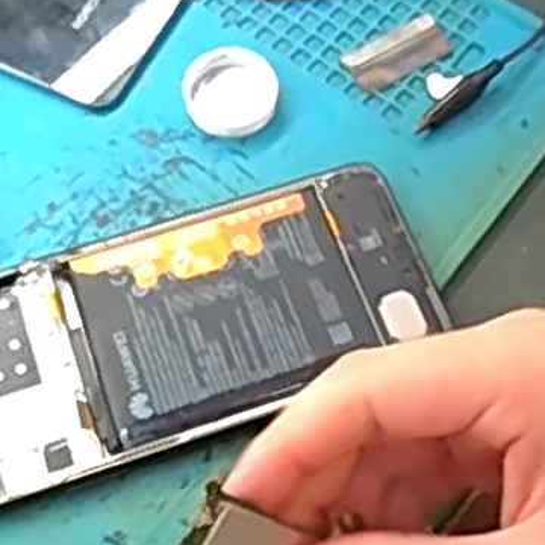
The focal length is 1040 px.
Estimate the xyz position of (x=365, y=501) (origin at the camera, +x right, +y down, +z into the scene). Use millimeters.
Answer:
(23, 57, 257)

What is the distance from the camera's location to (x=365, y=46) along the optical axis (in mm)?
376

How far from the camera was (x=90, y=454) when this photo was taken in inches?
11.93

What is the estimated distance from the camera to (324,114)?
0.363 metres

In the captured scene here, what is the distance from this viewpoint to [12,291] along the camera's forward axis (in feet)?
1.074

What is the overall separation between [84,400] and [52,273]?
0.044 m

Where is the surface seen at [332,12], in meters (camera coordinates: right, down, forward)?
(0.022, -0.095, 0.383)

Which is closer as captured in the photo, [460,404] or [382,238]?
[460,404]

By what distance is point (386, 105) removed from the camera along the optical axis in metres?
0.366

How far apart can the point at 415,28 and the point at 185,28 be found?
83mm

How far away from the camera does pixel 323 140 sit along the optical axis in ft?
1.172

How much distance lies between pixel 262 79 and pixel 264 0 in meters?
0.039

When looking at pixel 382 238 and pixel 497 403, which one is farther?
pixel 382 238

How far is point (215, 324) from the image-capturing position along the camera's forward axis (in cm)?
31.9

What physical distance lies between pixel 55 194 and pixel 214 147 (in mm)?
56

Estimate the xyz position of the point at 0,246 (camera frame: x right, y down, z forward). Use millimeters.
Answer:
(-88, -9, 339)

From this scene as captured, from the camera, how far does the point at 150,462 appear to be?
306 mm

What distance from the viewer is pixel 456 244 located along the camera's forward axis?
33.9 cm

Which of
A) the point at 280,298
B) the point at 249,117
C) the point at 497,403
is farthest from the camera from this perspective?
the point at 249,117

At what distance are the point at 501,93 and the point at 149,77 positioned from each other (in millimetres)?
124

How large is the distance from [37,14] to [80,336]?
0.129 m

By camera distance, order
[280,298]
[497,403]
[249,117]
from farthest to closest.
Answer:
[249,117]
[280,298]
[497,403]
